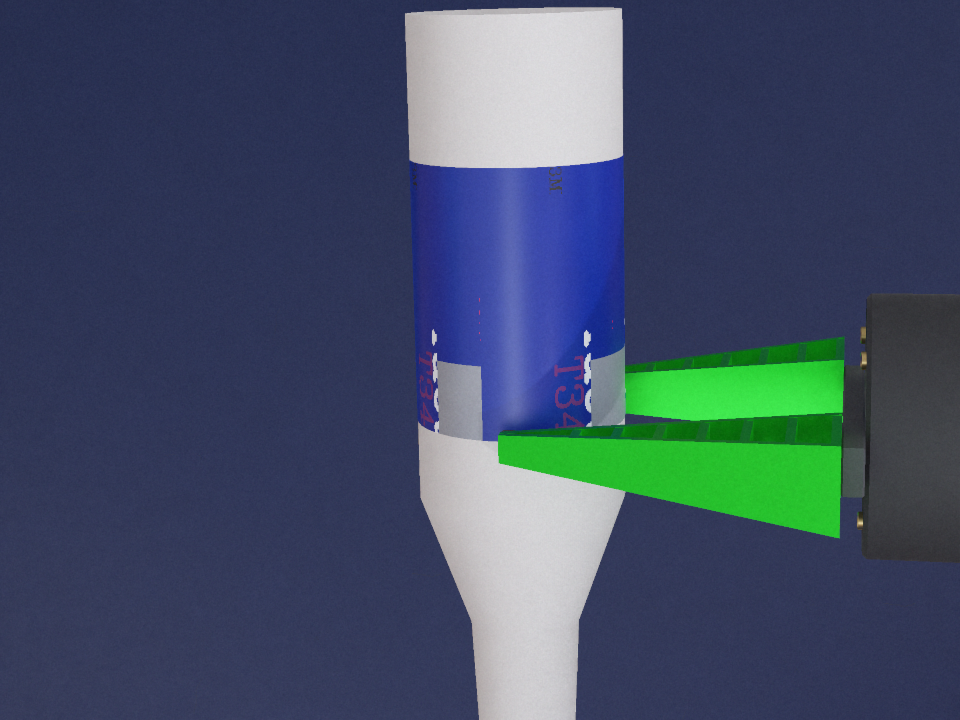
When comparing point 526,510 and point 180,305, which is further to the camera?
point 180,305

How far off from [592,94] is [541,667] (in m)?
0.166

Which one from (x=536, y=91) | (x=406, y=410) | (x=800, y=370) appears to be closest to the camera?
(x=536, y=91)

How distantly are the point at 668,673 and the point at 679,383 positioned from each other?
77.4cm

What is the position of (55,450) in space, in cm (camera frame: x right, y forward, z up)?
(-33.3, 142.9, -7.1)

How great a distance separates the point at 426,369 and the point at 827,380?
0.399 ft

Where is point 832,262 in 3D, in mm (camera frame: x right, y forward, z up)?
(294, 1516, 81)

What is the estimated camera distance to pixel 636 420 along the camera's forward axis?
4.674ft

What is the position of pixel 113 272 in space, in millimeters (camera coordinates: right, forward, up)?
(-310, 1541, 74)

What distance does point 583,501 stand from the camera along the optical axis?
0.506 m

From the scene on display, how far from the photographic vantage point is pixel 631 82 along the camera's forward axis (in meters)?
1.658

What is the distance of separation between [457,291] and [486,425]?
0.038 meters

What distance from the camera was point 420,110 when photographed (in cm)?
49.3

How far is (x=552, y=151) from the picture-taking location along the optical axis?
1.582 feet

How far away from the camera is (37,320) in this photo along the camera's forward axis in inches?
59.52

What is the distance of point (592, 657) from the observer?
51.12 inches

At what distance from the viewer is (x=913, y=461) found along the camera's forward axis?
47.0cm

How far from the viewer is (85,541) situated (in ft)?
4.514

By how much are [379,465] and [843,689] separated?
38.8cm

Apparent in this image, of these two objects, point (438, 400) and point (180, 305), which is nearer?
point (438, 400)

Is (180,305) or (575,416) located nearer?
(575,416)

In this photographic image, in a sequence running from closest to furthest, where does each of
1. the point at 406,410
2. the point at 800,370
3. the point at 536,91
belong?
the point at 536,91
the point at 800,370
the point at 406,410

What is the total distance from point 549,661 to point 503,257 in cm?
12.3
